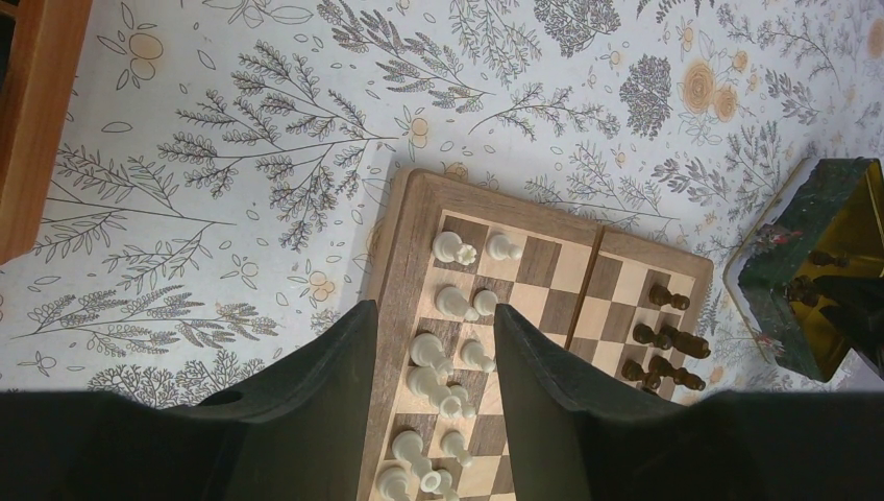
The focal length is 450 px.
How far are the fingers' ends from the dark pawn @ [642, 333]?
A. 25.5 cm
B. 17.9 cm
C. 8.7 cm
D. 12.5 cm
A
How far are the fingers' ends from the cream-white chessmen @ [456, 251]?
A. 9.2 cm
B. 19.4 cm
A
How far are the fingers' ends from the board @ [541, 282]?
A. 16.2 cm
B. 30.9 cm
A
